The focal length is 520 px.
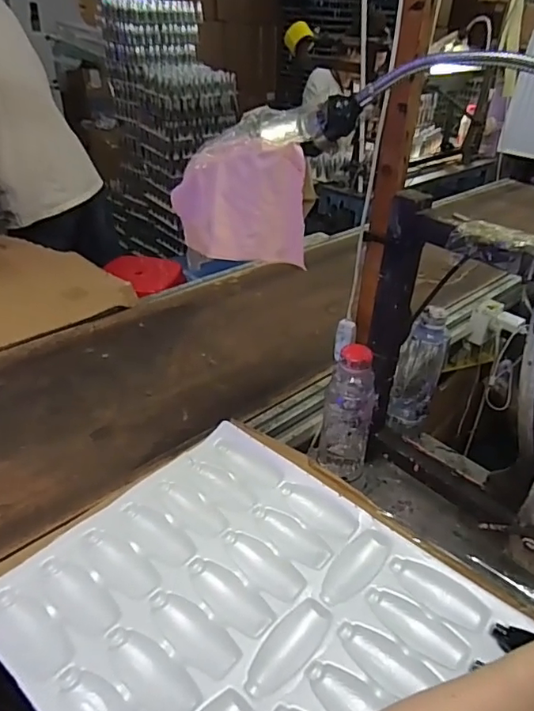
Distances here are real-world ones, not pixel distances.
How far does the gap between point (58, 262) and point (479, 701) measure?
1.288 meters

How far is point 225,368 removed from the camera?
99.3cm

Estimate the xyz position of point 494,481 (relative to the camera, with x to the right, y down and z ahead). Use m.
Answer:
(0.300, 0.167, 0.658)

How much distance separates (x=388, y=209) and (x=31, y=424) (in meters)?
0.656

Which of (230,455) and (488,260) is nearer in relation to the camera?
(488,260)

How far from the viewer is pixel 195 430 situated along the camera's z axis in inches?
33.72

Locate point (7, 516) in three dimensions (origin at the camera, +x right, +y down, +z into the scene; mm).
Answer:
(-349, 218, 710)

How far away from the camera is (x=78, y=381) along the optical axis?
96.5 centimetres

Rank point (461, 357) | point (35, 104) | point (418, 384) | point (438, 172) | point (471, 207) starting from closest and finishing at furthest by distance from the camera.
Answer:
1. point (418, 384)
2. point (461, 357)
3. point (35, 104)
4. point (471, 207)
5. point (438, 172)

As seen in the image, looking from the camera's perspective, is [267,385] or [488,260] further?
[267,385]

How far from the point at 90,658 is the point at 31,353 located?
27.37 inches

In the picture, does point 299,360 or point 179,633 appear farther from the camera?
point 299,360

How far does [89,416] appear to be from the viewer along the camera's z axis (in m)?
0.882

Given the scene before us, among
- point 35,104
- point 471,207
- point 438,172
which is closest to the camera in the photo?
point 35,104

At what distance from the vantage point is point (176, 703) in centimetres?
45.0

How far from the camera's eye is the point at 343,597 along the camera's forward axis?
53.7 centimetres

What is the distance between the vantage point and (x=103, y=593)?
1.772 ft

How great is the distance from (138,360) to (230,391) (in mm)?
214

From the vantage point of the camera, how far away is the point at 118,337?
3.608 ft

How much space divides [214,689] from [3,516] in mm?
405

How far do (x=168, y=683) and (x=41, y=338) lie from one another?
0.800 meters

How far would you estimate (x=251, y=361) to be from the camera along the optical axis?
3.313 ft

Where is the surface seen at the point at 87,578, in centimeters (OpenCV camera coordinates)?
(-19.2, 24.0, 55.5)
